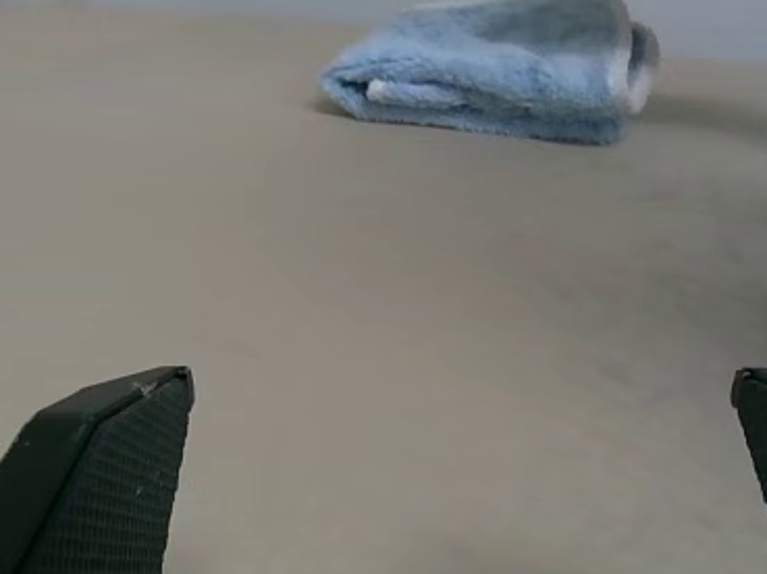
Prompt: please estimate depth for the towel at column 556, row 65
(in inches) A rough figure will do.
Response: 16 inches, roughly.

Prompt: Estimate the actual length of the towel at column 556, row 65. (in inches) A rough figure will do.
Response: 6 inches, roughly.

